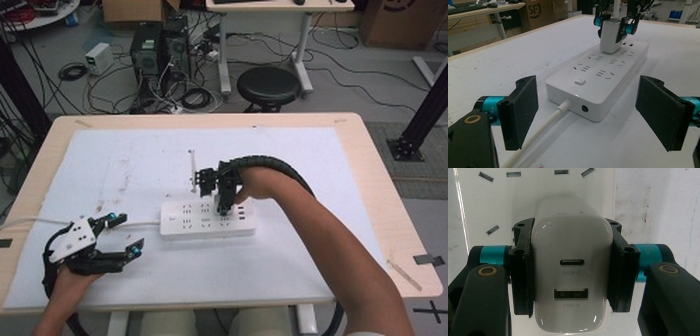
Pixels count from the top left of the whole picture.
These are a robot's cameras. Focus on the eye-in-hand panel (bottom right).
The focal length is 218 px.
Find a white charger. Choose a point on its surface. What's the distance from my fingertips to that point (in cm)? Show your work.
Where the fingertips would meet: pixel (564, 261), depth ≈ 11.2 cm
White charger: pixel (571, 274), depth ≈ 8.2 cm
Forward = object depth - fingertip depth = 8.2 - 11.2 = -3.0 cm
Right of the fingertips ≈ 0.0 cm
Down from the fingertips ≈ 0.3 cm
Straight-line distance = √(forward² + right² + down²) = √((-3.0)² + 0.0² + 0.3²) = 3.0 cm
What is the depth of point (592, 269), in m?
0.08
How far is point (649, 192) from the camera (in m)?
0.15
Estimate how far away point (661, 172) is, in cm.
15.1
